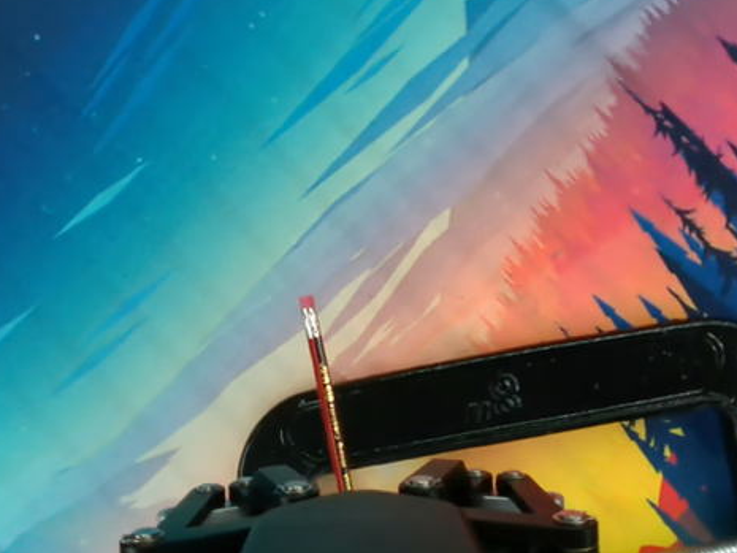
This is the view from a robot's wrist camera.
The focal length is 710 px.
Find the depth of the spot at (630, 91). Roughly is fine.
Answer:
Somewhere near 38 cm.
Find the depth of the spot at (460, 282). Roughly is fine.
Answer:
Somewhere near 39 cm.
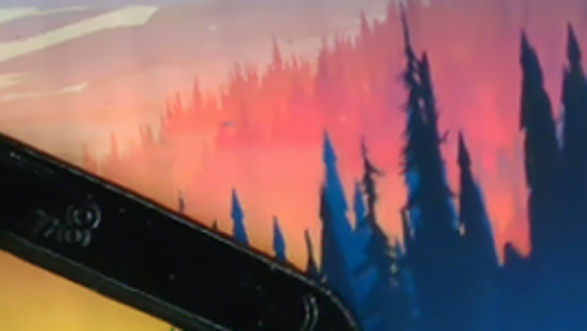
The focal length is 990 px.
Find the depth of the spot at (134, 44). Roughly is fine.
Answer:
Somewhere near 44 cm.
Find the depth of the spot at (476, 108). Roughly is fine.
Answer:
Somewhere near 46 cm.
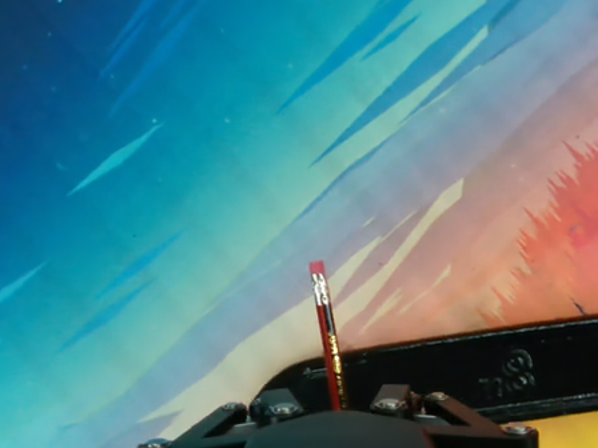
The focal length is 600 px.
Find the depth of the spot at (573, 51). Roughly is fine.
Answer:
Somewhere near 31 cm.
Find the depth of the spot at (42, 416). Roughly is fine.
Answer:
Somewhere near 36 cm.
